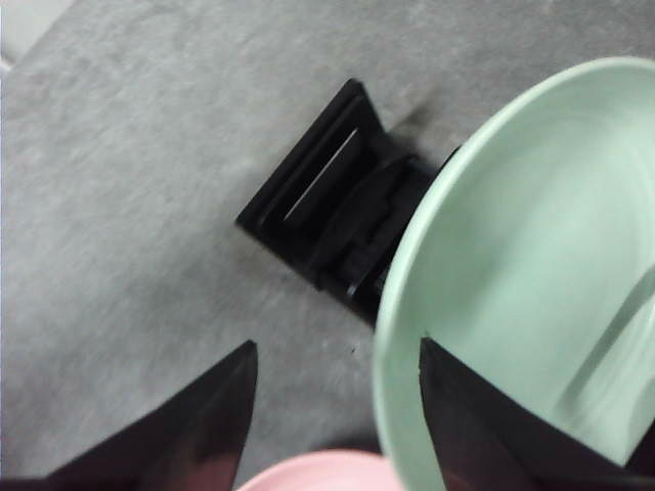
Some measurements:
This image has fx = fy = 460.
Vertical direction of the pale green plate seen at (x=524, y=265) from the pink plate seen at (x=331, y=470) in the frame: up
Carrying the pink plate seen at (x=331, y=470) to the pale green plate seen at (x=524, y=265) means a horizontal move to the right in the frame.
